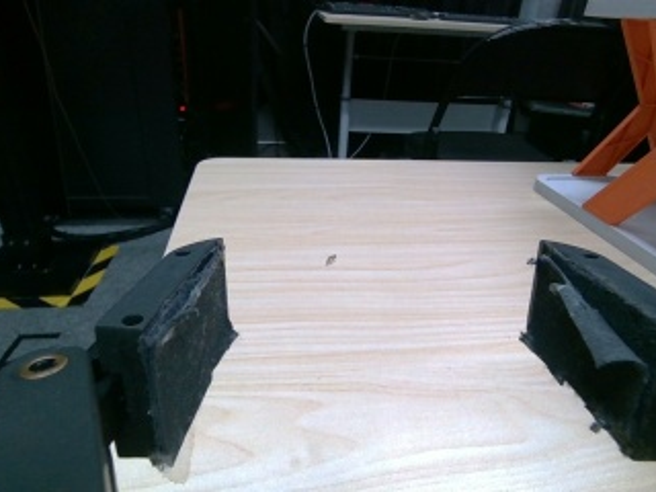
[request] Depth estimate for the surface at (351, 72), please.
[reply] It's 191.4 centimetres away.
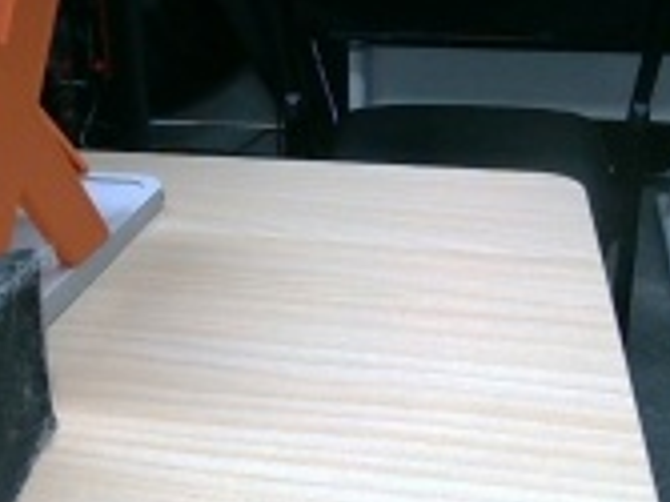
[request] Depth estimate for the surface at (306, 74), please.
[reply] It's 112.4 centimetres away.
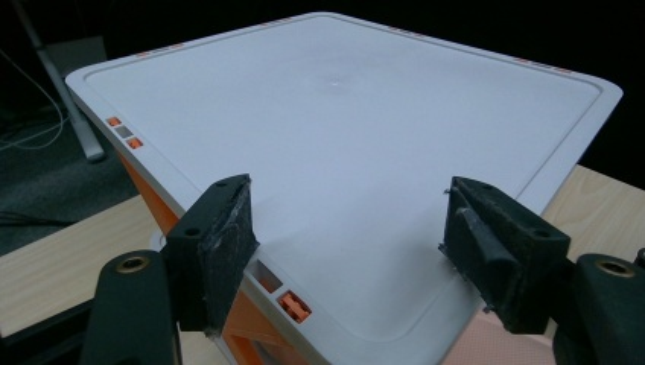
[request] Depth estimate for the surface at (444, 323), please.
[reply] It's 8.0 centimetres away.
